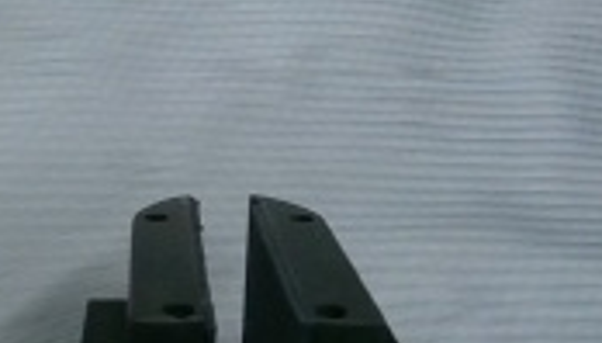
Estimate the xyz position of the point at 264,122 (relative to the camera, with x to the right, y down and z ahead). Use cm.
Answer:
(-1.0, -1.2, 19.0)

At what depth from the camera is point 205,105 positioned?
0.620 ft

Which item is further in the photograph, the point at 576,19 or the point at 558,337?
the point at 576,19

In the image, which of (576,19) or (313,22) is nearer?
(313,22)

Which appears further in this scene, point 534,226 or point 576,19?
point 576,19

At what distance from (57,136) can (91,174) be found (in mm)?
13

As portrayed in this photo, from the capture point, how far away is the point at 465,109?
20.5 centimetres

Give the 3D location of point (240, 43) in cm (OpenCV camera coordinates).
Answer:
(-1.7, -3.3, 20.0)

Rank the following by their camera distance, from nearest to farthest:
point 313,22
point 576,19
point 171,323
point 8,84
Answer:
point 171,323 → point 8,84 → point 313,22 → point 576,19

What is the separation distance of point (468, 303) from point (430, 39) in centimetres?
7.4

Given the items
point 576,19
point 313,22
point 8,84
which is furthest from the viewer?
point 576,19

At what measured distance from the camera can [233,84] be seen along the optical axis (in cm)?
19.4

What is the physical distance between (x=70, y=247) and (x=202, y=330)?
0.093 metres

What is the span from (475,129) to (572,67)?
3.9cm

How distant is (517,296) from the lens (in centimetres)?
18.1

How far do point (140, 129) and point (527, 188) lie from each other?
9.5 centimetres

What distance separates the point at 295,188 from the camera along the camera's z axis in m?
0.183

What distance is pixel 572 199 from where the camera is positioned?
0.651ft

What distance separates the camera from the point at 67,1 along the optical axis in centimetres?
19.2

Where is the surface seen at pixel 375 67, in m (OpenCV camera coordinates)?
(0.018, -0.027, 0.205)

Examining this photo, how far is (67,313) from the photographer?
15.2 centimetres

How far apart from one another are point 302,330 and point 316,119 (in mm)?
119

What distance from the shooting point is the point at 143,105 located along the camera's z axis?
184 millimetres
